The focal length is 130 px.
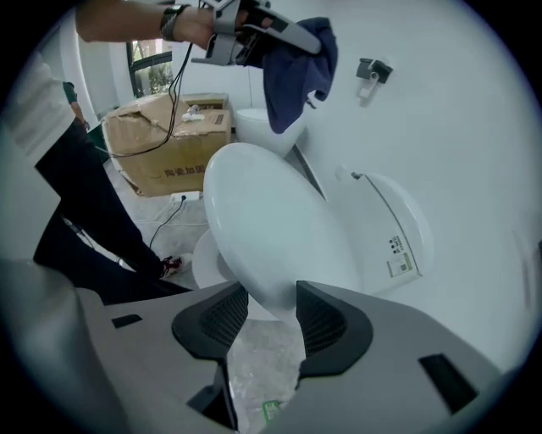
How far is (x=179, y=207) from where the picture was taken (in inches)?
29.53

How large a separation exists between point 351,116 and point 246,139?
884 mm

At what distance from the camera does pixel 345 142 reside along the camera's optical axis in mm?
751

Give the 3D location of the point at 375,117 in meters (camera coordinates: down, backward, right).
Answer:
(-0.581, -0.489, 0.575)

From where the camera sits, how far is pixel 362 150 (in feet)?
2.081

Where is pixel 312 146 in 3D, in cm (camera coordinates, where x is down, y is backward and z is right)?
(-74.7, -116.2, 38.5)

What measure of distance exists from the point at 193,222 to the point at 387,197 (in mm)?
947

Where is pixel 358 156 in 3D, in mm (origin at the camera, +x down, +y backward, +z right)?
(-402, -673, 535)

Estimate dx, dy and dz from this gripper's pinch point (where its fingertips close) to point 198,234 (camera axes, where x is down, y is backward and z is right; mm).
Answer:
(33, -586, -442)

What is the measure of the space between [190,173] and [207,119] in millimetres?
382

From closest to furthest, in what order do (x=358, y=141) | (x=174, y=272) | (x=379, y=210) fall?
1. (x=379, y=210)
2. (x=174, y=272)
3. (x=358, y=141)

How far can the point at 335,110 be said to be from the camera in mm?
766

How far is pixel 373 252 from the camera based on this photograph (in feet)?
1.108

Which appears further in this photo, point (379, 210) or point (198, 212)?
point (198, 212)

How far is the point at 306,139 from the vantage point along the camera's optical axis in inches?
49.07

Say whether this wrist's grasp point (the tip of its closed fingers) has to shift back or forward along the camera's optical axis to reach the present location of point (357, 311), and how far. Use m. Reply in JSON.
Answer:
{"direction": "back", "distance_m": 0.053}

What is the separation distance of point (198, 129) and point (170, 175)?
34.4 centimetres

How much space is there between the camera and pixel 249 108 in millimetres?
1266

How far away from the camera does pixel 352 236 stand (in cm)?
41.2

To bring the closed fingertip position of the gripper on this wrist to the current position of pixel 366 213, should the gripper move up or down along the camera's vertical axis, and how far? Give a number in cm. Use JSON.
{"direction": "up", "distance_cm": 7.5}

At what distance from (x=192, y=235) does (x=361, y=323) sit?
2.710 feet

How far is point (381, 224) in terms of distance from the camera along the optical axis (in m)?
0.325

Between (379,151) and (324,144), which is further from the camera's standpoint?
(324,144)

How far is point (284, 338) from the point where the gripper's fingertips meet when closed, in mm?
711

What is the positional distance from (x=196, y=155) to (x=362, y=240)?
913mm

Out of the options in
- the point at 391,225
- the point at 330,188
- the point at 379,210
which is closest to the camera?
the point at 391,225
